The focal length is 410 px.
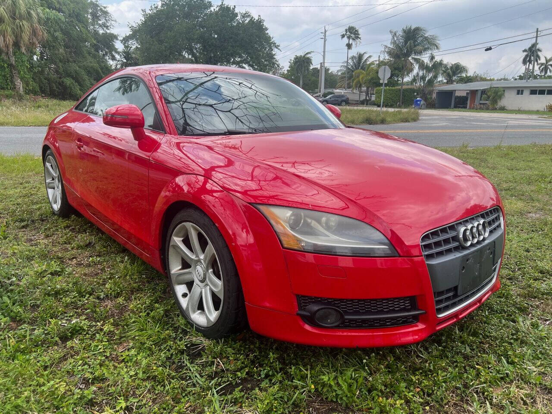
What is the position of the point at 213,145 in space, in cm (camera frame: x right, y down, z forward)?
(-33, -32, 213)

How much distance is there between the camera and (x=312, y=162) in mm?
1998

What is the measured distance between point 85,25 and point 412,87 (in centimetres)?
3978

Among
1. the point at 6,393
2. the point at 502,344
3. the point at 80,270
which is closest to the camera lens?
the point at 6,393

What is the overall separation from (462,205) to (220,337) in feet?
4.31

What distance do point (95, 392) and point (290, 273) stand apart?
3.20ft

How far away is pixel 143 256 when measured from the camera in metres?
2.50

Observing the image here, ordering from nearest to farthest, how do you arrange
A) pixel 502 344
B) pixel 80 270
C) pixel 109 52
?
pixel 502 344, pixel 80 270, pixel 109 52

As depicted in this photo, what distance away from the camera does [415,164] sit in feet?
7.02

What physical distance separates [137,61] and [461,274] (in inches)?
2161

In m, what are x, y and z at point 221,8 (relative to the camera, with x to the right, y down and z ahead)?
(-5.94, -21.81, 44.62)

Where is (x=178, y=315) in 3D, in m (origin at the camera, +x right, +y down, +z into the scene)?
(-0.55, 0.61, 2.29)

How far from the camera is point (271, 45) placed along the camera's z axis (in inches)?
1794

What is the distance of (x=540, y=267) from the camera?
9.71 ft

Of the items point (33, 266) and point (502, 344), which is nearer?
point (502, 344)

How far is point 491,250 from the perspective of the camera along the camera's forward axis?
1.95 metres

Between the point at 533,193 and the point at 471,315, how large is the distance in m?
3.55

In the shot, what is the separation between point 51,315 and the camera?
2.26 m

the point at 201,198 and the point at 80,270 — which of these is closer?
the point at 201,198

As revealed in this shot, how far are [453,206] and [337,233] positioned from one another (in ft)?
1.98

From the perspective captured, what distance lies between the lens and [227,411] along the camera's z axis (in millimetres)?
1637

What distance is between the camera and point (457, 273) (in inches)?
68.3

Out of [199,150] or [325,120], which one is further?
[325,120]
